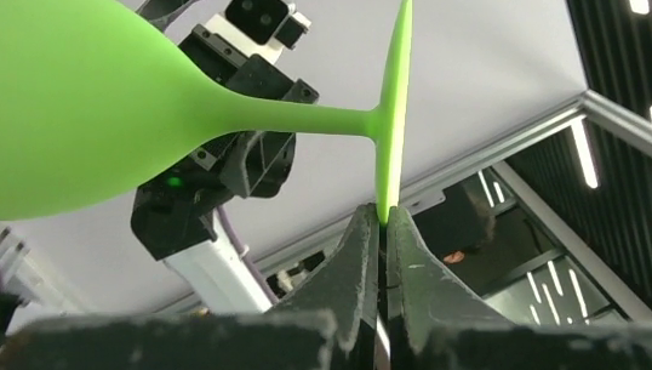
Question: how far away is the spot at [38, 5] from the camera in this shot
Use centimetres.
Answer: 14.3 cm, roughly.

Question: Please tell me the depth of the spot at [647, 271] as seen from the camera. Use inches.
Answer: 140.5 in from the camera.

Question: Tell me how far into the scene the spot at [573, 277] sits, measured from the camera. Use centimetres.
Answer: Somewhere near 449.0 cm.

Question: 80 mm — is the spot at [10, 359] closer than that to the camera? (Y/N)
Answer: Y

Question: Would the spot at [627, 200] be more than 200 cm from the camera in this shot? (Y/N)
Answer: Y

